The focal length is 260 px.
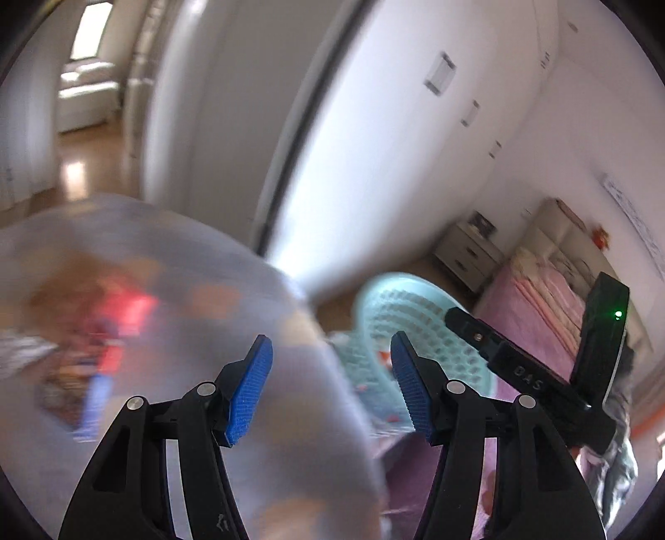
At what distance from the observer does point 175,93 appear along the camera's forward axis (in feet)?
1.817

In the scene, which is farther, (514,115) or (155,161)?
(514,115)

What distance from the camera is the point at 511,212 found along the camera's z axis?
1.718 m

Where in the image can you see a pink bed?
[553, 299]

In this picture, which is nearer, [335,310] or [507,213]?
[335,310]

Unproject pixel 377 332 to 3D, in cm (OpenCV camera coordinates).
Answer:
(8.6, 11.0, 47.8)

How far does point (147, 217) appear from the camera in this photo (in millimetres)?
241

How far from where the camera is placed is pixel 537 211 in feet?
4.972

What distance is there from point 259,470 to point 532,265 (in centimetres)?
179.6

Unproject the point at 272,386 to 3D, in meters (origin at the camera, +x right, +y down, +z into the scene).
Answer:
(-0.049, 0.091, 0.190)

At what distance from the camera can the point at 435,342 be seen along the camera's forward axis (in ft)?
1.491

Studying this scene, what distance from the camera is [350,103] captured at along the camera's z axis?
1.333ft

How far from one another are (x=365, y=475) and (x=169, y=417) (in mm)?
175

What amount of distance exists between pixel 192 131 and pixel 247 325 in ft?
2.818

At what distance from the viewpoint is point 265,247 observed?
0.589 meters

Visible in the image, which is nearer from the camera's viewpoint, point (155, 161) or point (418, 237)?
point (155, 161)

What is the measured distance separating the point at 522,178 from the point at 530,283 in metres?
1.011

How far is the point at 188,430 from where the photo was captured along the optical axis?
0.175 feet

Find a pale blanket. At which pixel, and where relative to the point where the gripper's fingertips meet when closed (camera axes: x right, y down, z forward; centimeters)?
[187, 332], offset (-12.2, 1.4, 5.6)
